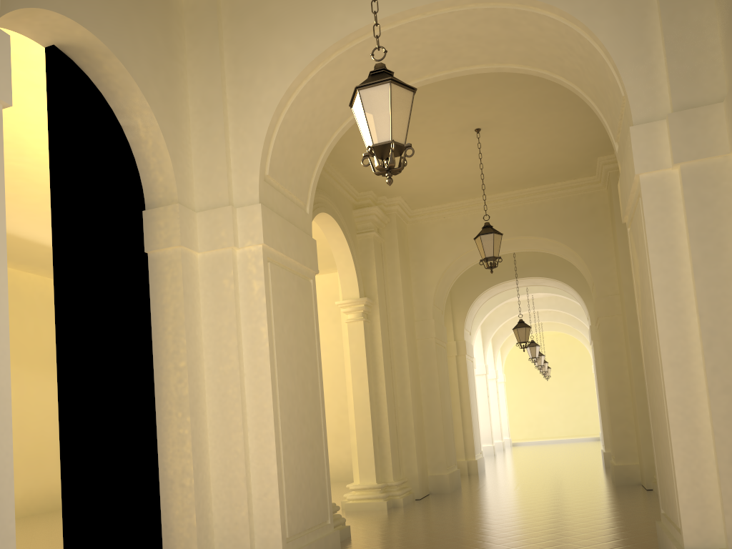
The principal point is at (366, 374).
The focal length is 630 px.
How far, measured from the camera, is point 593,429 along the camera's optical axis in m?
38.3

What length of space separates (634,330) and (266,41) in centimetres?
887

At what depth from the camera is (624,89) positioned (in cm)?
547

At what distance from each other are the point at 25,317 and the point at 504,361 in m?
24.5

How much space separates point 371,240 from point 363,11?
278 inches

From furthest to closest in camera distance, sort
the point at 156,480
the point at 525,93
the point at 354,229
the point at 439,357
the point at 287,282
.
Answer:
the point at 439,357
the point at 354,229
the point at 525,93
the point at 287,282
the point at 156,480

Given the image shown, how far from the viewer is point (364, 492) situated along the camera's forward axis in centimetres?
1254

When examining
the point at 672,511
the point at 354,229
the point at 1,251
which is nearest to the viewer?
the point at 1,251

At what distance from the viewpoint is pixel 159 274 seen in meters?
6.35

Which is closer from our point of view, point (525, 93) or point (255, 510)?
point (255, 510)

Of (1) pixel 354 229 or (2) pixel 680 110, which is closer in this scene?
(2) pixel 680 110

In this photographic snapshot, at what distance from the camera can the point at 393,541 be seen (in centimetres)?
879

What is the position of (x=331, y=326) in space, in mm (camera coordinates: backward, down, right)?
(-20191, -1550, -1118)

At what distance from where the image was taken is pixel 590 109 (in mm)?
10449

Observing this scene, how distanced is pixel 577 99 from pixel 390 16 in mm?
5101

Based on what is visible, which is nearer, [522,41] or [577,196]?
[522,41]

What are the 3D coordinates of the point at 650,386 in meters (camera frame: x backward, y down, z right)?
(-6.15, 0.12, 2.79)

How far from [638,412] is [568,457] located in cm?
1084

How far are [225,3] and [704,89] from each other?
192 inches

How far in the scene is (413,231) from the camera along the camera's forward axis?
48.6ft

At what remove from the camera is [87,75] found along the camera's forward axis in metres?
5.82

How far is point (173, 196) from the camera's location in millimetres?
6342

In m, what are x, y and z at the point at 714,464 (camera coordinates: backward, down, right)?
(-5.05, 0.73, 2.81)
